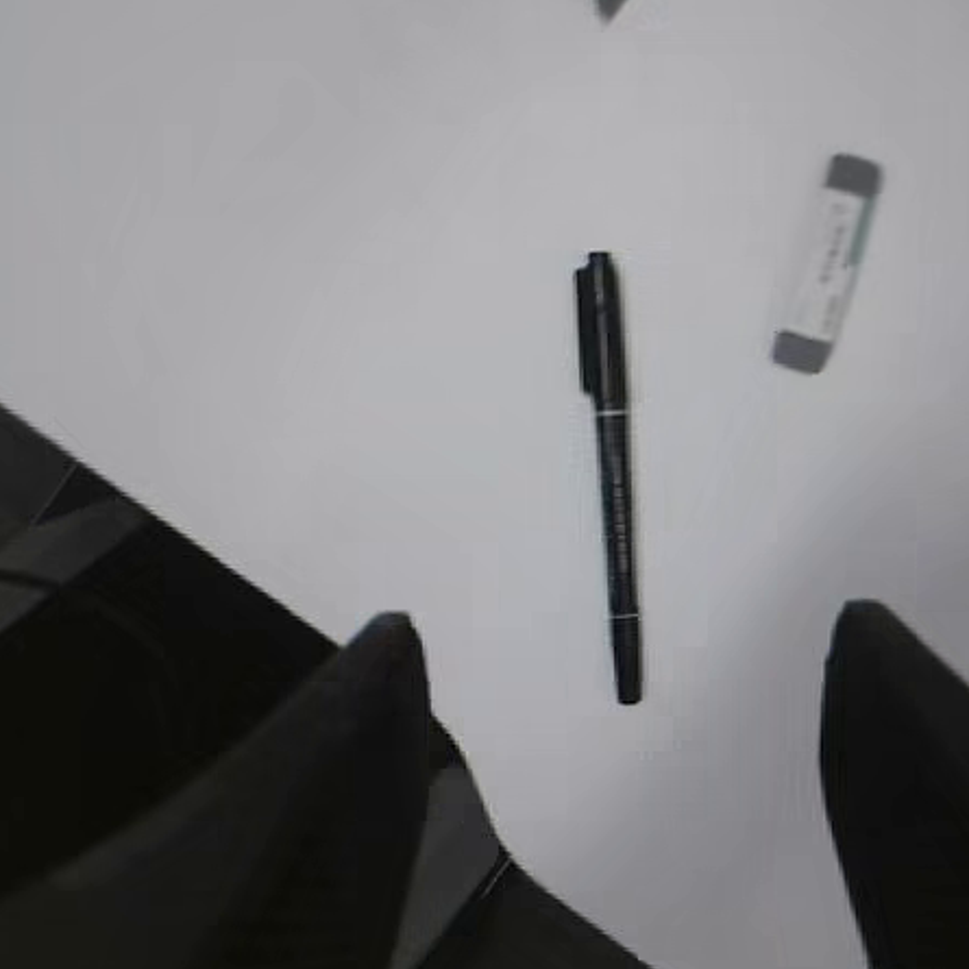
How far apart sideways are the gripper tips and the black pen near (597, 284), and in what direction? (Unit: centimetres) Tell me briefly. That's 0.6 centimeters left.
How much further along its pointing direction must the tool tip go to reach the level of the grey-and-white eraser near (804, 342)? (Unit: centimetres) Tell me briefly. Approximately 19.8 centimeters.
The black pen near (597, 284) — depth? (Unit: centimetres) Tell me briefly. About 31.4 centimeters.
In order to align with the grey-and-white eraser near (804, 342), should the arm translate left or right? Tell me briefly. I'm going with right.
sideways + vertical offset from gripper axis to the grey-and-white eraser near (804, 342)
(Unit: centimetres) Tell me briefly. Shift 5.4 centimeters right and 2.3 centimeters down.
